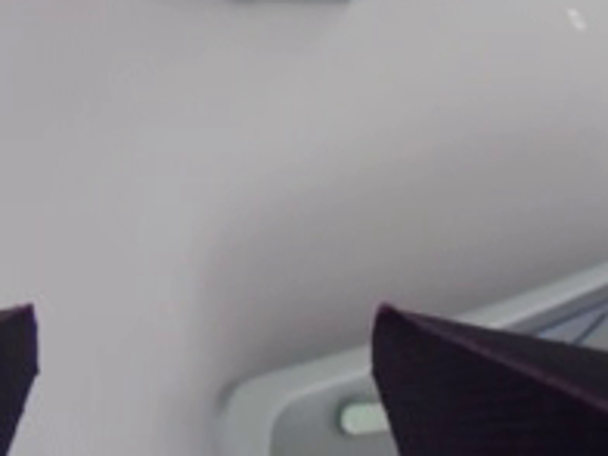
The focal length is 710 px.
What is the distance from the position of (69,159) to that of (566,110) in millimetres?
326

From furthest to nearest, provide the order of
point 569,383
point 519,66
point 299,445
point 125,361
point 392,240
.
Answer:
point 519,66, point 392,240, point 299,445, point 125,361, point 569,383

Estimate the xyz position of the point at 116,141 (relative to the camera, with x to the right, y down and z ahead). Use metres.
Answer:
(-0.074, -0.034, 0.272)

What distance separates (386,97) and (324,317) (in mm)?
126

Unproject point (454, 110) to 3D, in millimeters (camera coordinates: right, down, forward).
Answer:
(84, -63, 381)

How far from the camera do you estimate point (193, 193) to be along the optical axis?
0.282 m

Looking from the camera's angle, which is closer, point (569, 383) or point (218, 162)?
point (569, 383)

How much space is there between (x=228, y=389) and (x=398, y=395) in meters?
0.131

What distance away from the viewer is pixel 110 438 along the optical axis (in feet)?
0.763

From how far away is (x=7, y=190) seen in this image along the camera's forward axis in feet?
0.793

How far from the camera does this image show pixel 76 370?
234mm

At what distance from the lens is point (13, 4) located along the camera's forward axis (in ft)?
0.876

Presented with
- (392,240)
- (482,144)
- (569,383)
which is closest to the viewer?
(569,383)

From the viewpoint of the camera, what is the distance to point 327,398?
0.911ft

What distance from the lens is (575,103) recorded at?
17.77 inches

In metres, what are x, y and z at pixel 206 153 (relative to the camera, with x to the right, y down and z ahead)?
(-0.041, -0.031, 0.291)

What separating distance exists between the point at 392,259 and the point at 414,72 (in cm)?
11.3

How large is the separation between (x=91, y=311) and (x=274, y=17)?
17.5 centimetres

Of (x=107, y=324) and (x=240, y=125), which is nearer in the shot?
(x=107, y=324)

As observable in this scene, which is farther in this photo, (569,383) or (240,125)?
(240,125)

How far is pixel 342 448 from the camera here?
0.903ft

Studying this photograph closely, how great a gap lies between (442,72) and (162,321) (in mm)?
221

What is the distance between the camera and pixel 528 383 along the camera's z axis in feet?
0.237
